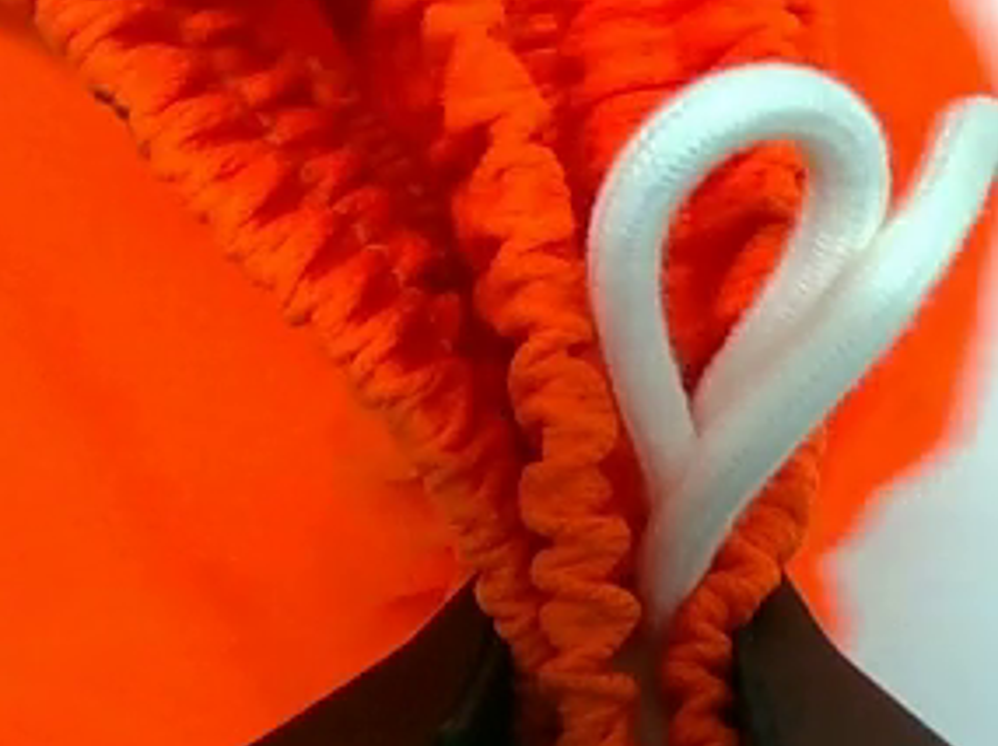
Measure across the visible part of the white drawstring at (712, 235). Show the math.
True size ≈ 2.9 cm
Opposite edges: (624, 151), (860, 375)
Size in the image = √((860 − 624)² + (375 − 151)²) = 325 px
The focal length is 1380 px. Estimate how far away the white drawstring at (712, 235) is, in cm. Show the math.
Depth = focal length × true size / size in the image = 1380 × 2.9 / 325 = 12.3 cm
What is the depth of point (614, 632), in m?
0.112
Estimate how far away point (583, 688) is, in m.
0.109
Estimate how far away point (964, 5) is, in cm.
28.1
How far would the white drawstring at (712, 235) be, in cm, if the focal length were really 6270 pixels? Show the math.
Depth = focal length × true size / size in the image = 6270 × 2.9 / 325 = 55.9 cm
